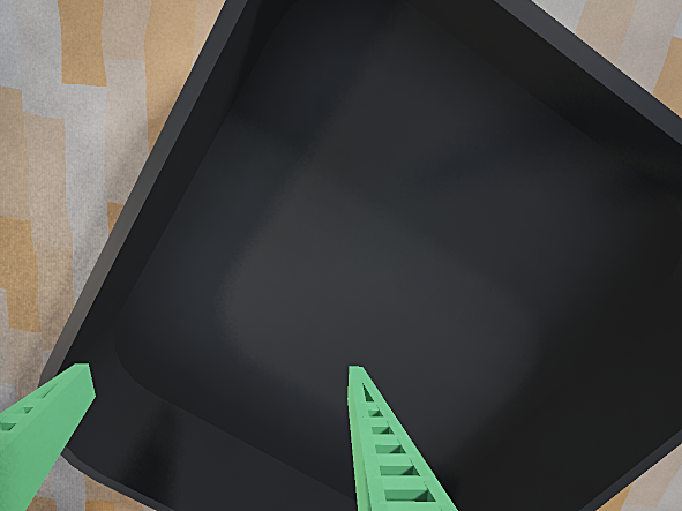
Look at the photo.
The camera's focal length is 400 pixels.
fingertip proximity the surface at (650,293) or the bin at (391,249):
The bin at (391,249).
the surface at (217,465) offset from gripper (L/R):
23 mm to the left.
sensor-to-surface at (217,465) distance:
210 mm.
